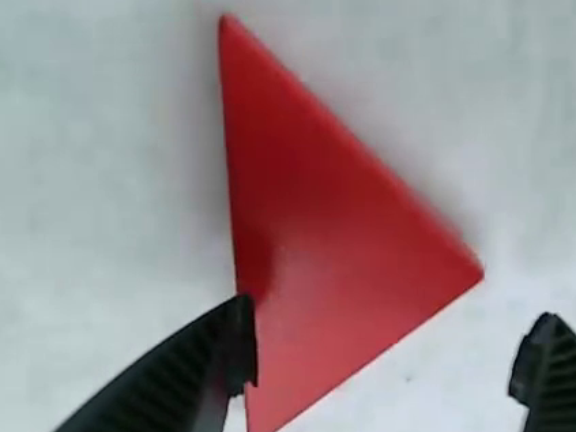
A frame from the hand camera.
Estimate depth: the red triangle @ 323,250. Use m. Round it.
0.12 m.
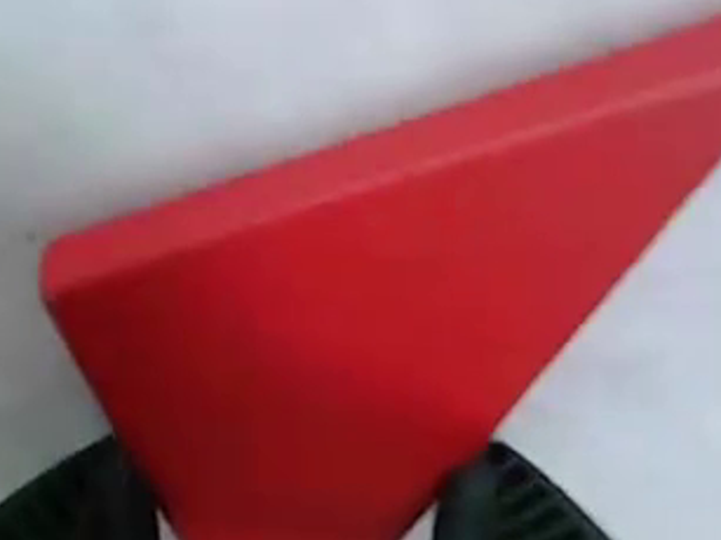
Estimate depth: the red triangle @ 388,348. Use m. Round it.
0.11 m.
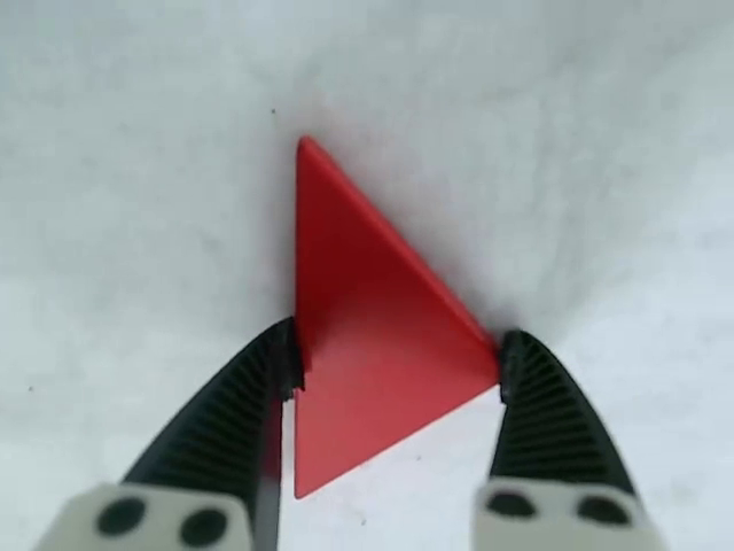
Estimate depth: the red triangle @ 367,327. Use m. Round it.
0.12 m.
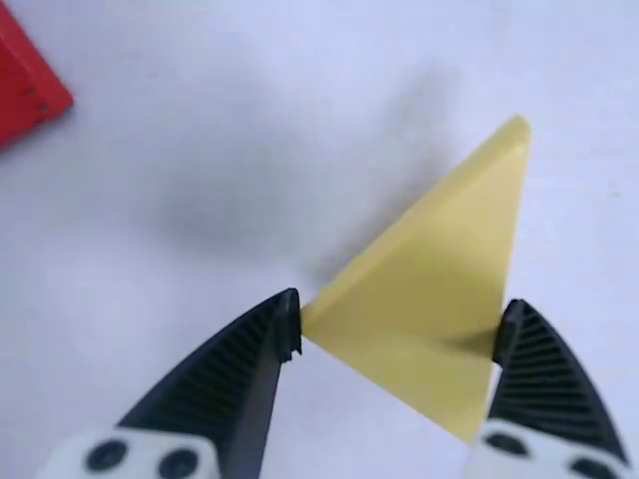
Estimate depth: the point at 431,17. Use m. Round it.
0.11 m.
